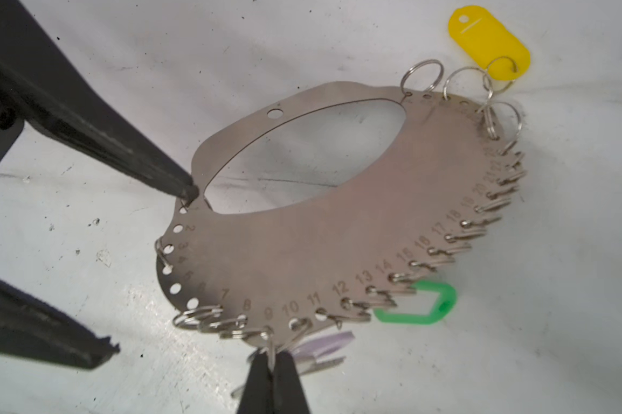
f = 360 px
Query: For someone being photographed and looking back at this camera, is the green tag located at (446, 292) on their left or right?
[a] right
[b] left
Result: [b] left
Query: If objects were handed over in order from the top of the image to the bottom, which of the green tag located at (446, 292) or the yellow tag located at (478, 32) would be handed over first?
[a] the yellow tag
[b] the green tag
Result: [a] the yellow tag
